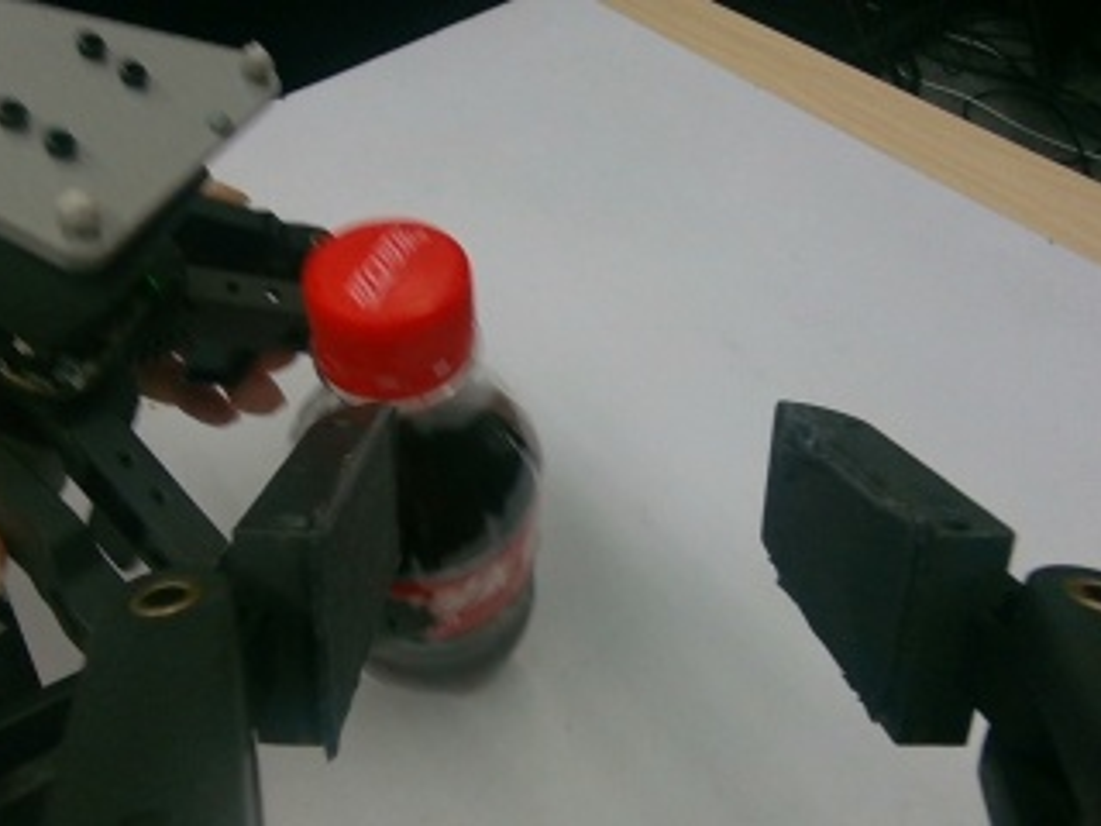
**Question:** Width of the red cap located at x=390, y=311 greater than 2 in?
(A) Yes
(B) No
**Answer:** B

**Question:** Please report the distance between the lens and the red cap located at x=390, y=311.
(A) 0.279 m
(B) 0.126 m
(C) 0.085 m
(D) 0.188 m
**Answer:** B

